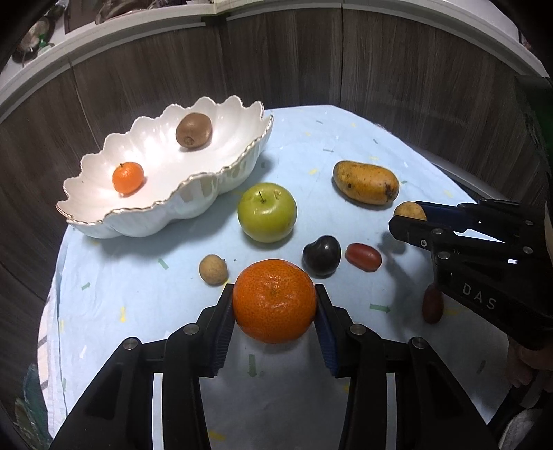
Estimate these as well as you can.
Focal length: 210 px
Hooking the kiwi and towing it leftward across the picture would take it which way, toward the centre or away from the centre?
away from the centre
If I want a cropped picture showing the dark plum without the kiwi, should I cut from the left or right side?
left
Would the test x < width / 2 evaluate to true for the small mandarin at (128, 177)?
yes
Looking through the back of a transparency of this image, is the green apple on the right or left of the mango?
right
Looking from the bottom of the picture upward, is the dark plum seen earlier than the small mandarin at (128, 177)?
yes
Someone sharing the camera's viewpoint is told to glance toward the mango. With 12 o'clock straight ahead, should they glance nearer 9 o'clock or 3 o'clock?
3 o'clock
